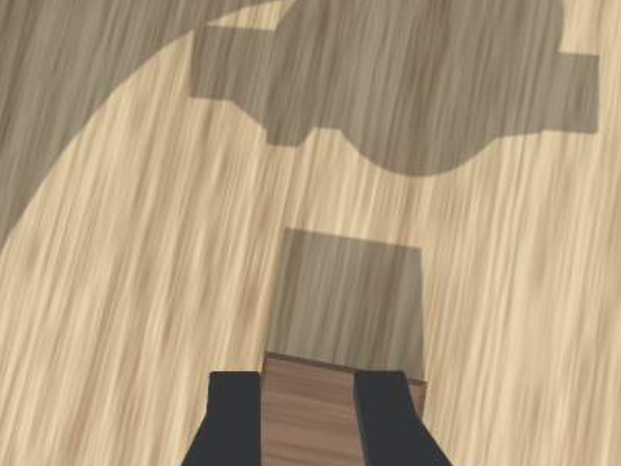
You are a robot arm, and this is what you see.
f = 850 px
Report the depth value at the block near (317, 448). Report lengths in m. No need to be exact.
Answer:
0.21 m
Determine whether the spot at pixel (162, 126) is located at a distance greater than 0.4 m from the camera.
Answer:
no
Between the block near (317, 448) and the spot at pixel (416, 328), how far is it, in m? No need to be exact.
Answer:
0.06 m
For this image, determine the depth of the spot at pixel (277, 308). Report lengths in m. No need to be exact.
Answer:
0.26 m
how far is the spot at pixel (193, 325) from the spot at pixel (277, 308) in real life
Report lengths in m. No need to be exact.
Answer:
0.03 m
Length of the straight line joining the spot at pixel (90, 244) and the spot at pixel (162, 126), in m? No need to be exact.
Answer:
0.05 m
